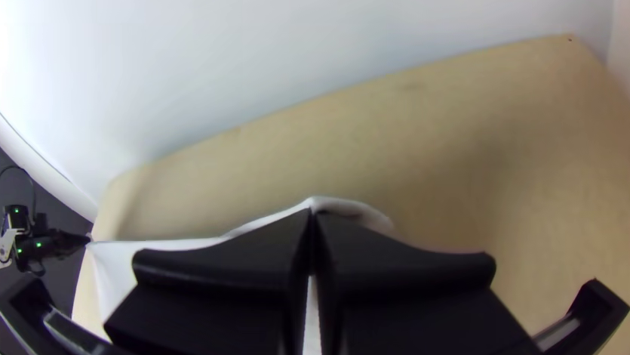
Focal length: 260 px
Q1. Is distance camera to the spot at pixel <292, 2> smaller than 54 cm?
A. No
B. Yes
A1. B

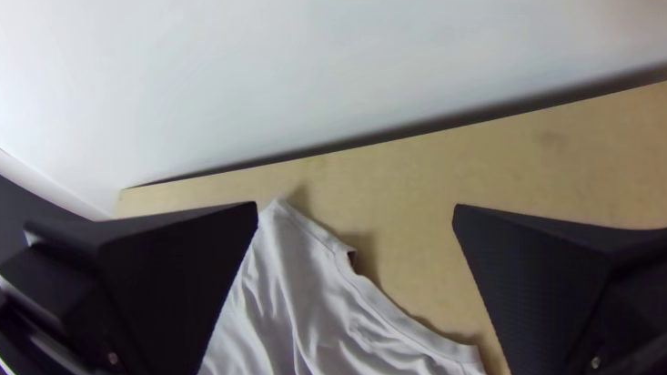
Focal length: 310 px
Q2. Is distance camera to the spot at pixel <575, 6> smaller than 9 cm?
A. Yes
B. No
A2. B

